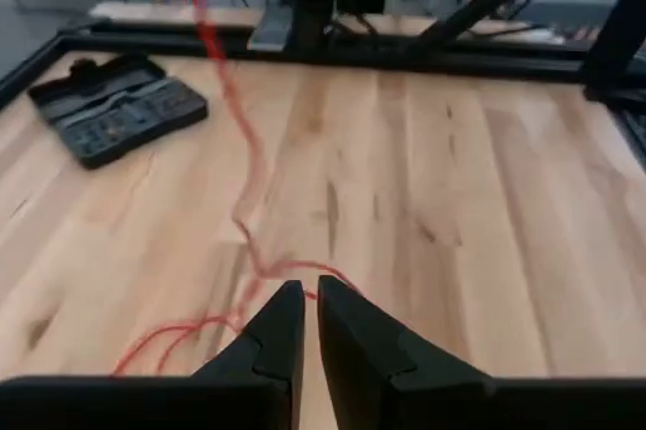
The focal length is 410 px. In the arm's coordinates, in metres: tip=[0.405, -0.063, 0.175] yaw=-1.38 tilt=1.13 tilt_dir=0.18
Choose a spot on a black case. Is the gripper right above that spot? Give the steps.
Black case: at (117, 106)
Going straight down, the gripper lands: below the picture
Gap right in the picture: about -0.184 m
Gap up in the picture: about 0.364 m
Picture right, in the arm's axes = (cos(yaw), sin(yaw)) = (cos(-1.38), sin(-1.38)) = (0.190, -0.982)
Picture up, in the arm's axes = (-sin(yaw), cos(yaw)) = (0.982, 0.190)
Move = gap right * picture right + gap up * picture up = -0.184 * (0.190, -0.982) + 0.364 * (0.982, 0.190) = (0.322, 0.250) m
Goal = tip + move = (0.405, -0.063) + (0.322, 0.250) = (0.727, 0.187) m
Distance to move = sqrt(0.322^2 + 0.250^2) = 0.408 m
Lined up (within 0.02 m)? 0.408 >= 0.02, so no
